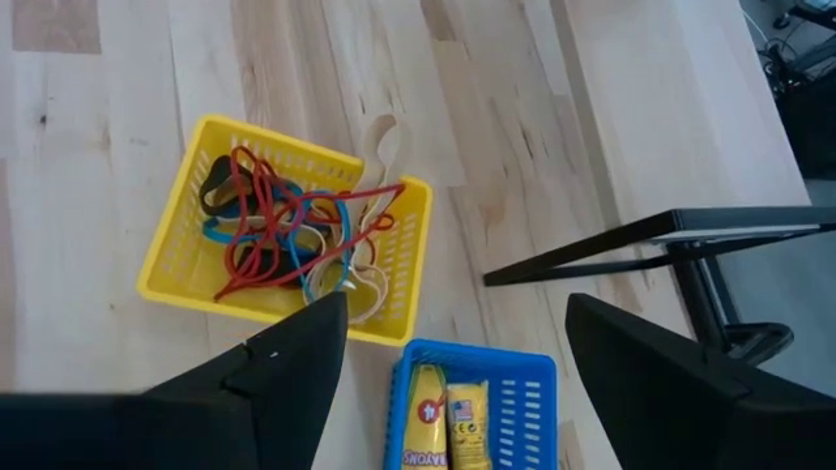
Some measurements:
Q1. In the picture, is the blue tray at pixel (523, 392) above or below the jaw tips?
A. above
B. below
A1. B. below

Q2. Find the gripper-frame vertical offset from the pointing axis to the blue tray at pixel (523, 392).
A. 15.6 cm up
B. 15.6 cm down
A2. B. 15.6 cm down

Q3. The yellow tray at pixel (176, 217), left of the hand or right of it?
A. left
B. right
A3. A. left

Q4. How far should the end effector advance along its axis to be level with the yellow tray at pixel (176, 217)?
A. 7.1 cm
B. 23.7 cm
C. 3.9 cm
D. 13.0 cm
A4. D. 13.0 cm

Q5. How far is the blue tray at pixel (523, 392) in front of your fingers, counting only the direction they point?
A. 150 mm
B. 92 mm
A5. A. 150 mm

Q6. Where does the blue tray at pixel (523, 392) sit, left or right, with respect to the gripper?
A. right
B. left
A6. A. right

